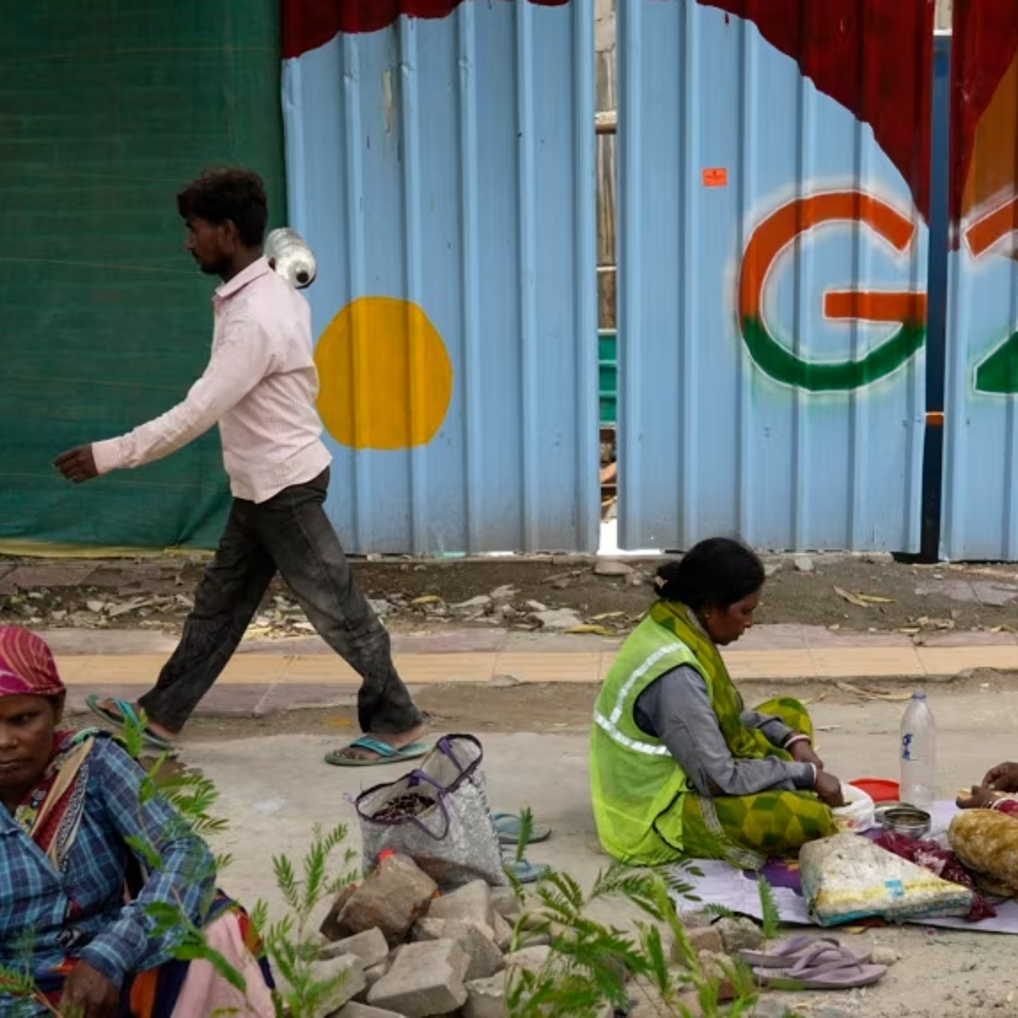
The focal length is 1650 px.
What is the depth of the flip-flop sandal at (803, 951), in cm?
375.8
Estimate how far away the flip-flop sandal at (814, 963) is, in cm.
369.5
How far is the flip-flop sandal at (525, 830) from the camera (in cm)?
465.2
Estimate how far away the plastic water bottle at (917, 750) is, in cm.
478.5
